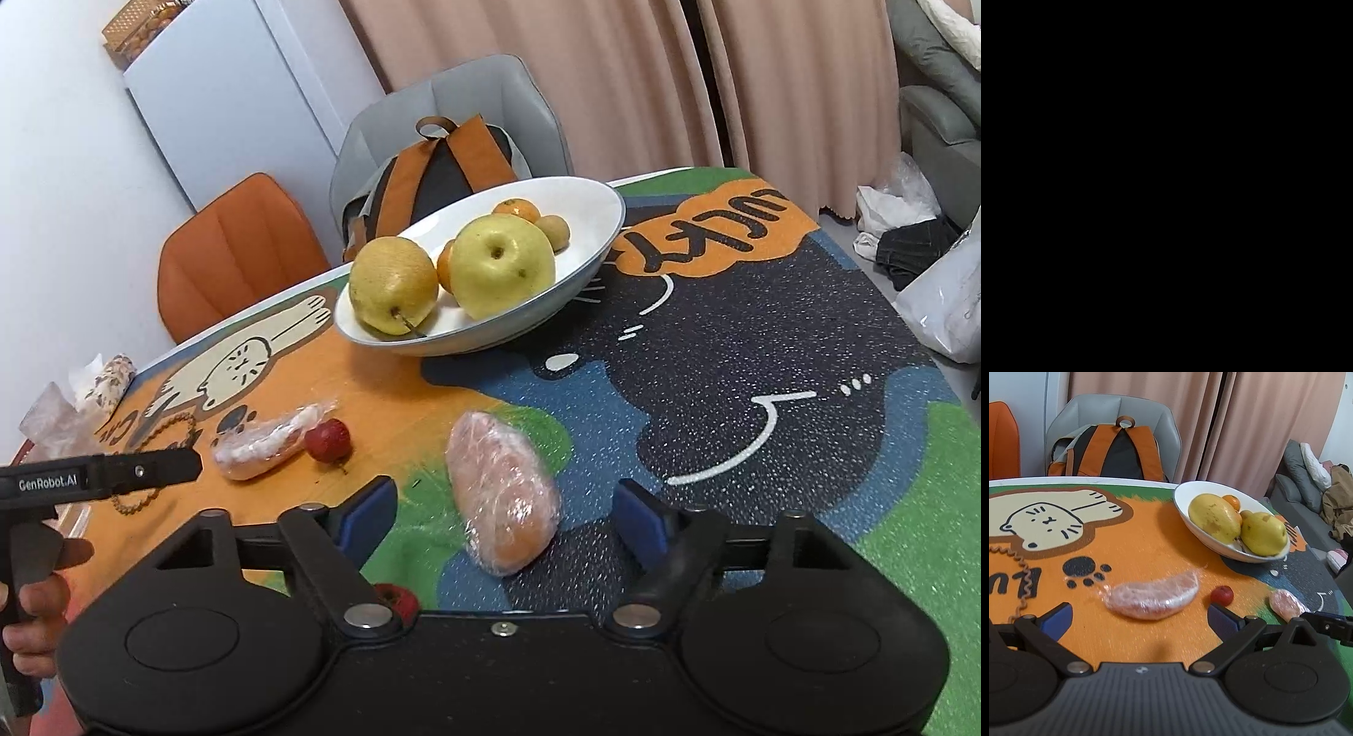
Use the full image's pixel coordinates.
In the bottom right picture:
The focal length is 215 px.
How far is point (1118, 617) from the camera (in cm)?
19.4
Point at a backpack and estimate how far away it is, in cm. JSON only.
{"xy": [1111, 450], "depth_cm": 58.6}
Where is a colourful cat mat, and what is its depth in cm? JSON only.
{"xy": [999, 562], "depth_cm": 21.2}
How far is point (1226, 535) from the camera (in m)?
0.249
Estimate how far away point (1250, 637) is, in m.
0.074
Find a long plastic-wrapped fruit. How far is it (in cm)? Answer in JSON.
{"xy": [1152, 596], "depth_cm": 19.2}
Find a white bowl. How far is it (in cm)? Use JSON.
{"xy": [1183, 505], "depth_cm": 30.3}
